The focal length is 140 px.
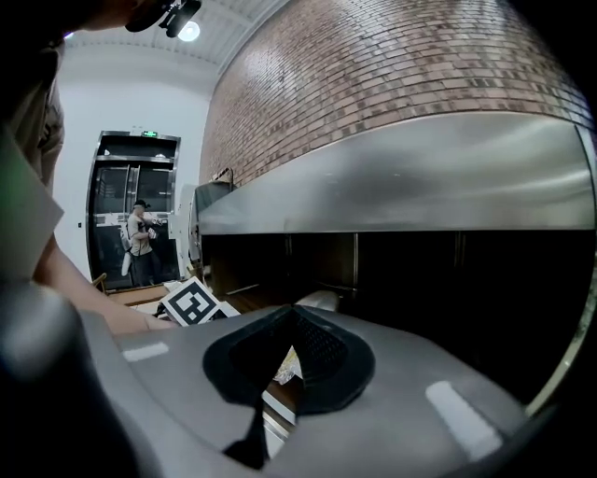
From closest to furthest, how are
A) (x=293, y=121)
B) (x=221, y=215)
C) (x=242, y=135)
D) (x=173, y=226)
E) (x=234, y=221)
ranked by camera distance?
(x=234, y=221) < (x=221, y=215) < (x=293, y=121) < (x=242, y=135) < (x=173, y=226)

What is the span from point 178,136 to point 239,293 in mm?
3939

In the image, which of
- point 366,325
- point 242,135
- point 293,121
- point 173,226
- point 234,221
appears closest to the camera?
point 366,325

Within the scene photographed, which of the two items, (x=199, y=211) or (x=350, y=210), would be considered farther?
(x=199, y=211)

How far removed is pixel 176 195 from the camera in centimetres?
243.7

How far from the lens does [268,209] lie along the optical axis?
0.17m

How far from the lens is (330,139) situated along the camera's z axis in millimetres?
636

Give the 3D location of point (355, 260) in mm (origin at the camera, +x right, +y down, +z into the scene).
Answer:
(230, 98, 518)

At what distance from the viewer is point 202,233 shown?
1.332 feet

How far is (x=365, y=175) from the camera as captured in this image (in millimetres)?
93

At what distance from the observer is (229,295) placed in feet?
1.60

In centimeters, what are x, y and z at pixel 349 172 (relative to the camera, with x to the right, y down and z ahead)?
(4.1, -4.9, 10.1)

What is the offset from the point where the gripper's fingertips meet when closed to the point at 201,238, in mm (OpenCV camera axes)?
(-314, -43, 322)

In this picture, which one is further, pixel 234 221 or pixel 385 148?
pixel 234 221

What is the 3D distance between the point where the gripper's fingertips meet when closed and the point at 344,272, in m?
0.50

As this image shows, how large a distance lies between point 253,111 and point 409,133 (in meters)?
1.66

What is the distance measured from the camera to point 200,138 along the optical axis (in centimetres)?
266.4

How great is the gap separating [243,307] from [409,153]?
0.50 metres

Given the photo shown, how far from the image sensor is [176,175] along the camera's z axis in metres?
2.40

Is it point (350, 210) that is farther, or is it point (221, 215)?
point (221, 215)

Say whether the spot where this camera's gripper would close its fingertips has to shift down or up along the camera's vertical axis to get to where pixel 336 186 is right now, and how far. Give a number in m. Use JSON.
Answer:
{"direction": "up", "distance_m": 0.093}

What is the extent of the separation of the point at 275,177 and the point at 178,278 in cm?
353.8

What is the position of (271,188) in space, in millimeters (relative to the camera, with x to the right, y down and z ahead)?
(-29, -57, 162)

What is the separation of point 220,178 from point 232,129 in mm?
949

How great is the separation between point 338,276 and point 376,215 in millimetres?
532

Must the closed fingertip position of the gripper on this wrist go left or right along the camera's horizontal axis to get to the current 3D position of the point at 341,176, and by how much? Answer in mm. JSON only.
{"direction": "right", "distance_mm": 43}

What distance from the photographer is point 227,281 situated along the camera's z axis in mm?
500
